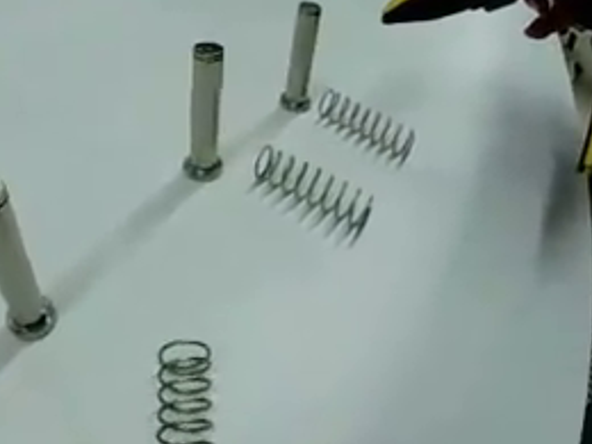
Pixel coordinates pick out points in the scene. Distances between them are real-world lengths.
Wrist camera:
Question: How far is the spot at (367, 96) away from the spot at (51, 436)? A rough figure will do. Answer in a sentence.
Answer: The distance separating the spot at (367, 96) and the spot at (51, 436) is roughly 0.24 metres.

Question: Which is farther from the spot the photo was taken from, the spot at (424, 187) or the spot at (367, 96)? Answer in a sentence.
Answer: Between the spot at (424, 187) and the spot at (367, 96), the greater distance from the camera belongs to the spot at (367, 96).

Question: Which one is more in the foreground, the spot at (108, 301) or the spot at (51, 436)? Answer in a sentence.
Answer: The nearer to the camera, of the spot at (108, 301) and the spot at (51, 436), is the spot at (51, 436).

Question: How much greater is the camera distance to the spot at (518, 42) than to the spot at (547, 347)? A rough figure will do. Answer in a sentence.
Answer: From the camera, the spot at (518, 42) is more distant than the spot at (547, 347) by 0.27 metres.

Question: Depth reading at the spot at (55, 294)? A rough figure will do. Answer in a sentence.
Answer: The spot at (55, 294) lies at roughly 0.15 metres from the camera.

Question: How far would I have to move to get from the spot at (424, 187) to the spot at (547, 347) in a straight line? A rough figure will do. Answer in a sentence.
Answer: In the real scene, the spot at (424, 187) and the spot at (547, 347) are separated by 0.09 metres, point to point.

